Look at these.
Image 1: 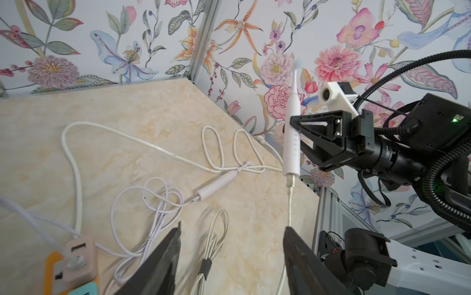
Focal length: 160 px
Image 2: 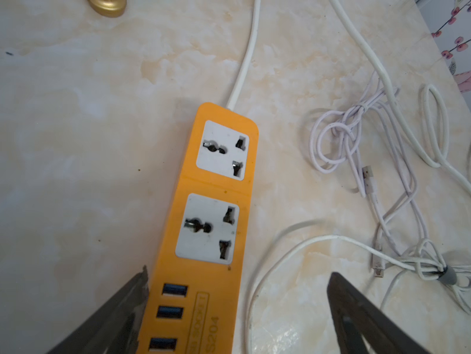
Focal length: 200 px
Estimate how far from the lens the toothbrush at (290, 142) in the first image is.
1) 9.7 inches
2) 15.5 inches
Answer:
1
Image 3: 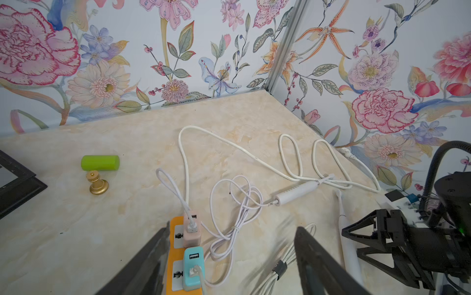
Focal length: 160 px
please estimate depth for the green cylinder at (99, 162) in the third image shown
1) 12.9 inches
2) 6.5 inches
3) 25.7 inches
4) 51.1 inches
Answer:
1
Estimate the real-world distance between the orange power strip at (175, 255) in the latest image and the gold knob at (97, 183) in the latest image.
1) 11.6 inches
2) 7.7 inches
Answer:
2
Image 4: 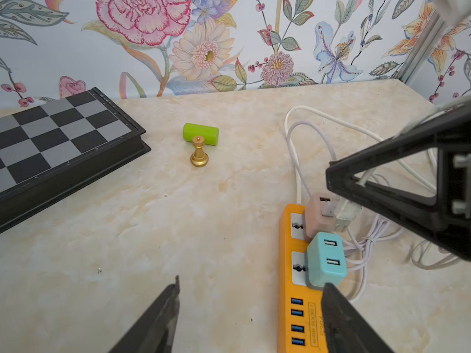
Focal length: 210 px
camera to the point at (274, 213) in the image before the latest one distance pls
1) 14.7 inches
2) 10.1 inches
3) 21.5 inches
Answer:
1
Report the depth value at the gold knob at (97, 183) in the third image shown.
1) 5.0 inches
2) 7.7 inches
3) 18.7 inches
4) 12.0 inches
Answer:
4
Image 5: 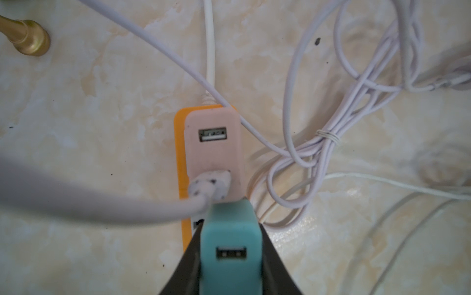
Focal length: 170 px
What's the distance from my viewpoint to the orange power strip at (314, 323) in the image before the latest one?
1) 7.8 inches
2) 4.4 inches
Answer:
1
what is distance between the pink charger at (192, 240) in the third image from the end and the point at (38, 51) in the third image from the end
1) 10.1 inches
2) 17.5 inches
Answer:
2
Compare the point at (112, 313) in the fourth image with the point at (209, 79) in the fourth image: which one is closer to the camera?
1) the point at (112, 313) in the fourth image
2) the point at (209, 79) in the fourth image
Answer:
1
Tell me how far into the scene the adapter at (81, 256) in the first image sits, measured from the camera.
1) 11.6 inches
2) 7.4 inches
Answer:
2
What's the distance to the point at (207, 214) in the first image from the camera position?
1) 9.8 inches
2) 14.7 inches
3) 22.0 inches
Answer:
2
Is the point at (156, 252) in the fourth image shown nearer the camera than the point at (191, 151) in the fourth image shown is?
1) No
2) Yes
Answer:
2
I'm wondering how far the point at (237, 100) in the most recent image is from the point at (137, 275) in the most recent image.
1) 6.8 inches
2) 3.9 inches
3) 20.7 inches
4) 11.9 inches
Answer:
1
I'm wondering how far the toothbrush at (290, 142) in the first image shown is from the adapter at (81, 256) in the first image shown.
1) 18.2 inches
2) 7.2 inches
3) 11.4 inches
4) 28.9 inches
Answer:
3
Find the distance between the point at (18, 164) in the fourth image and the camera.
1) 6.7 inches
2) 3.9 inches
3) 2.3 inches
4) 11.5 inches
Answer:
4
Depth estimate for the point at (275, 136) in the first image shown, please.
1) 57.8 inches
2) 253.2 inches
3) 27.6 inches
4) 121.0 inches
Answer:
3
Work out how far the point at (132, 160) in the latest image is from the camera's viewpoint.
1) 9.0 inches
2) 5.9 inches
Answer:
2
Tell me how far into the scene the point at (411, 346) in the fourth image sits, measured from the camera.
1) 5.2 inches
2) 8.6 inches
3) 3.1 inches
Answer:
2
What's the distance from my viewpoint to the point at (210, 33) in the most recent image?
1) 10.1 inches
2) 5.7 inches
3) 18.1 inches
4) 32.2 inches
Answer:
2
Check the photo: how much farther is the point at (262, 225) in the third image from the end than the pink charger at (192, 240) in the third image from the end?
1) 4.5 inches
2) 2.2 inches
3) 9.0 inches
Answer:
1
